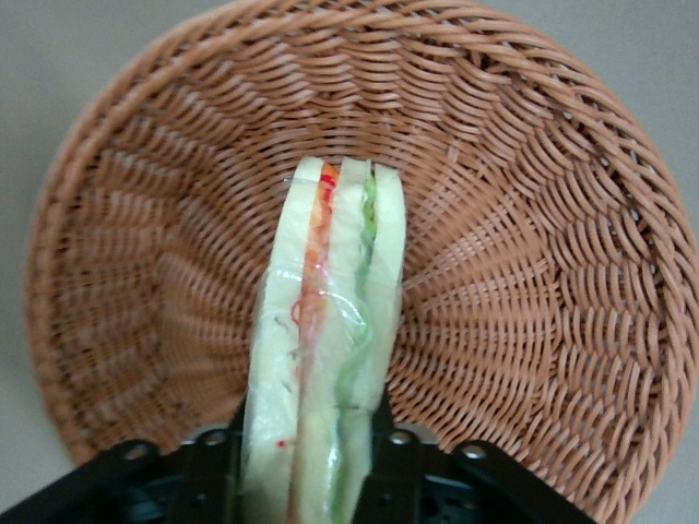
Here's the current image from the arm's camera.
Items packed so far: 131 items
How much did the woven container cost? I can't tell its price from the photo.
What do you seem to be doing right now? I seem to be picking up a wrapped sandwich from a wicker basket or placing it in there.
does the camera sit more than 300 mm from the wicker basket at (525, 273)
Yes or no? No
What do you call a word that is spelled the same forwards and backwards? A word that reads the same in both directions is called a palindrome.
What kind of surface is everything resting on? A plain grey surface
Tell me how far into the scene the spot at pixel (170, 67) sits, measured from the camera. 169 mm
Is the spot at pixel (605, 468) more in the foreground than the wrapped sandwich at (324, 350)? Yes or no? No
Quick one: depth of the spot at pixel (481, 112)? 184 mm
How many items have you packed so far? 131 items
